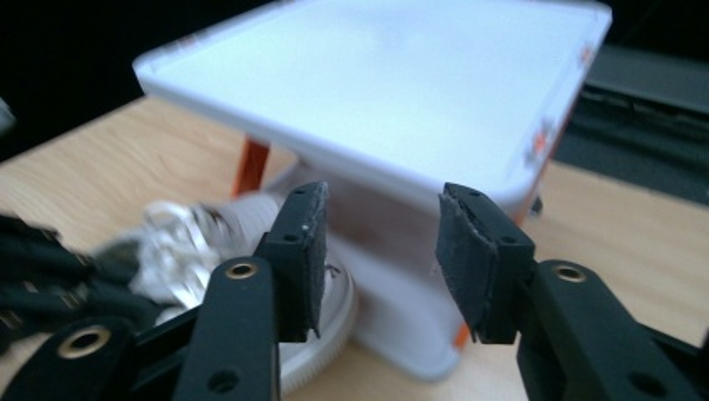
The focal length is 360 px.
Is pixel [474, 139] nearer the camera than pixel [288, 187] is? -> yes
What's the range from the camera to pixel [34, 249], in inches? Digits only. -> 7
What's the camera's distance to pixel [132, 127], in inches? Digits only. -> 20
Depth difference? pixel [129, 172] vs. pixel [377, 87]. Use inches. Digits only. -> 9
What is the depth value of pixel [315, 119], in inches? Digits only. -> 7
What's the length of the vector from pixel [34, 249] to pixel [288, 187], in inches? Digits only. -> 9
